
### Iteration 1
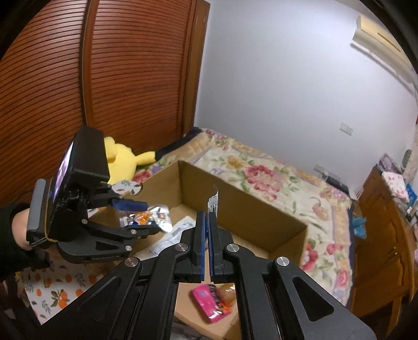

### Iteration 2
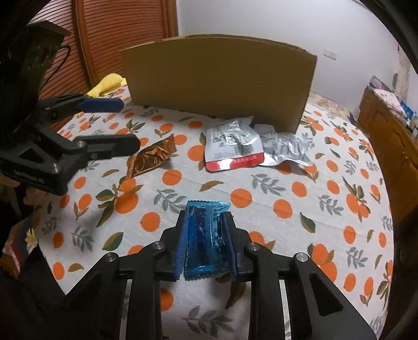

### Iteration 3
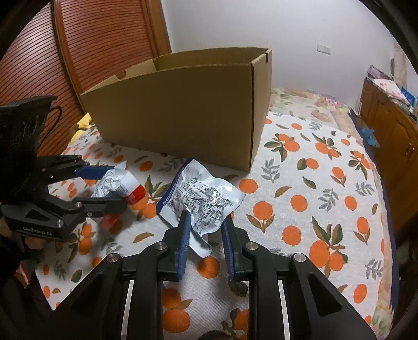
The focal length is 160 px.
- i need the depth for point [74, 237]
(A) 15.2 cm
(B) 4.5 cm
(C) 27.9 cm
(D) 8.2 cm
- (A) 15.2 cm
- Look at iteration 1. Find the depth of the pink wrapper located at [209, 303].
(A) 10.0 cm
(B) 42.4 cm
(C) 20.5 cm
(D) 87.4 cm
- (C) 20.5 cm
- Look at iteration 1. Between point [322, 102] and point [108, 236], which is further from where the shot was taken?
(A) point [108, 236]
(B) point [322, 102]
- (B) point [322, 102]
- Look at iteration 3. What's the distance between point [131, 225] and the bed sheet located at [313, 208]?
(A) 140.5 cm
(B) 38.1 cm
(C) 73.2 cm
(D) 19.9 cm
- (D) 19.9 cm
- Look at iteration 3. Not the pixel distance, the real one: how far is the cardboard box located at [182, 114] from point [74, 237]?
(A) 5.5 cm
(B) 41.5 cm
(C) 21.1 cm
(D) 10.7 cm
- (C) 21.1 cm
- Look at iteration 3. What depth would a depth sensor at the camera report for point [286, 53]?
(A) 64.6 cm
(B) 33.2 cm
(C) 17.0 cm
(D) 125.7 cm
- (D) 125.7 cm
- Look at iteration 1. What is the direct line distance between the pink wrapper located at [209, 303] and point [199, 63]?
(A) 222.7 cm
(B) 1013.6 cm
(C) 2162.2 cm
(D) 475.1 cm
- (A) 222.7 cm
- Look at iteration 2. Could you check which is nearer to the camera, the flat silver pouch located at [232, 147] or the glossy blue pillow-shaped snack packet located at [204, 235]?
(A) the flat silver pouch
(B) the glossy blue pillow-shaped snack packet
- (B) the glossy blue pillow-shaped snack packet
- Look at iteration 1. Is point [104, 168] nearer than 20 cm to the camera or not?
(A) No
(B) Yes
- (B) Yes
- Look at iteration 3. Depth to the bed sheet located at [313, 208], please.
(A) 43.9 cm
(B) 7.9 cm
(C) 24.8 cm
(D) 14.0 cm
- (D) 14.0 cm
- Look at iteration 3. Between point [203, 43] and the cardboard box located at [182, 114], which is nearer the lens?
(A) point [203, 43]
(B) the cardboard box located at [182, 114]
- (B) the cardboard box located at [182, 114]
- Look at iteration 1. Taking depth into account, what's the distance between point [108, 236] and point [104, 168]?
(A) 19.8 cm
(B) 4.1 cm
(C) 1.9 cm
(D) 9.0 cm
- (D) 9.0 cm
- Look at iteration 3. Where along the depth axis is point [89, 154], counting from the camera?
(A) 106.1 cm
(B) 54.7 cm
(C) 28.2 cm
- (C) 28.2 cm
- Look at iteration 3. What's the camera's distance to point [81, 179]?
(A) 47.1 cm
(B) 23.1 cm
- (B) 23.1 cm
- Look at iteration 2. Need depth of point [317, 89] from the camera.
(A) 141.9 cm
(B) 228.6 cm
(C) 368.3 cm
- (A) 141.9 cm
